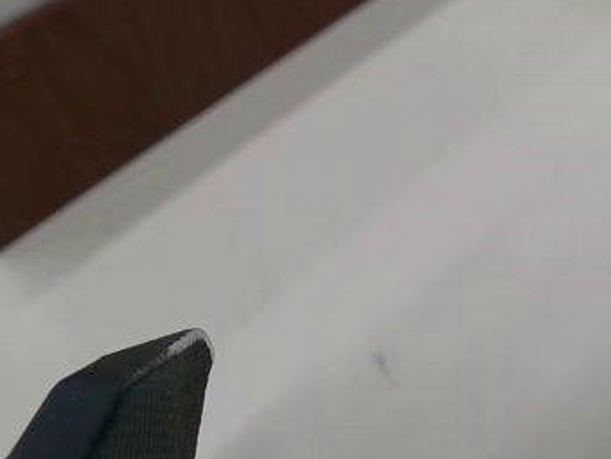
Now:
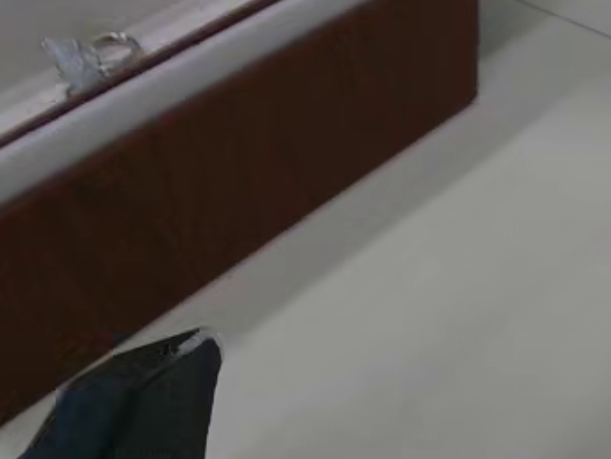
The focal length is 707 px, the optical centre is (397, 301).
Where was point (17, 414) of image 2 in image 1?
[23, 233]
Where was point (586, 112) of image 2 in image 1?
out of view
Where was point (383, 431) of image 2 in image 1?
[340, 232]
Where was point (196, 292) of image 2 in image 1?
[173, 132]
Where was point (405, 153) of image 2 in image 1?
[359, 12]
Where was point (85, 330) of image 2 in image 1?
[75, 158]
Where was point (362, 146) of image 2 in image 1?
[317, 1]
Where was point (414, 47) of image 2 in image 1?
out of view
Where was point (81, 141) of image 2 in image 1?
out of view
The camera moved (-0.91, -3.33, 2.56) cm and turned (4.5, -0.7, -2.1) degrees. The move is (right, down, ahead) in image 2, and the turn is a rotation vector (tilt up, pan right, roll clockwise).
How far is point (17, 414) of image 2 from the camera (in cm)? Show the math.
Same point in image 1: (23, 233)
Lens distortion: small
With the camera's turn undone = (23, 233) rotated by (-4.5, 0.7, 2.1) degrees = (38, 276)
Shift in y = 276 - 414 = -138 px
Pixels from centre = 276 - 301 = -25 px
Depth = (focal length * move down - pixels from centre * move ahead) / shift = (707 * (-3.33) - (-25) * 2.56) / (-138) = (-2354.31 - (-64)) / (-138) = -2290.31 / (-138) = 16.6 cm
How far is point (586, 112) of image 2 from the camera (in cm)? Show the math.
Same point in image 1: out of view, so can't triangulate
Depth by eye ~ 22.4 cm
